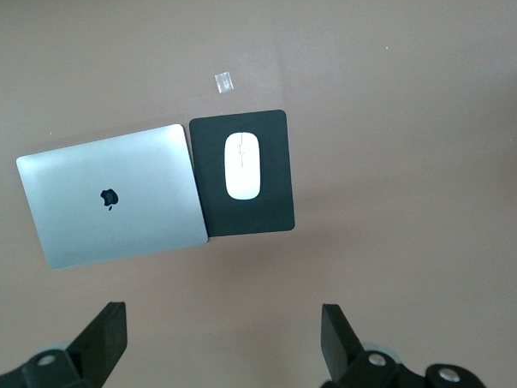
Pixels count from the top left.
Operator question: how far should I jog the arm left/right and up/down to center on the white mouse?

0.3 centimetres to the right; 8.4 centimetres up

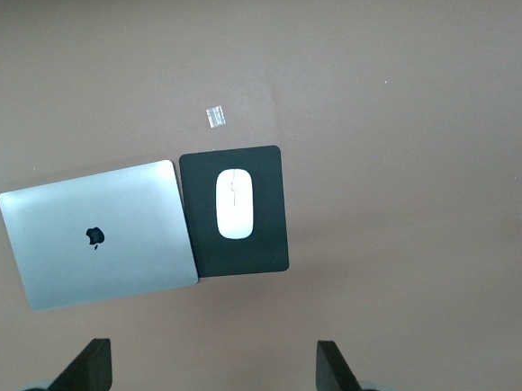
Operator question: how far should I jog the arm left/right and up/down to center on the white mouse?

0.7 centimetres to the right; 4.9 centimetres up

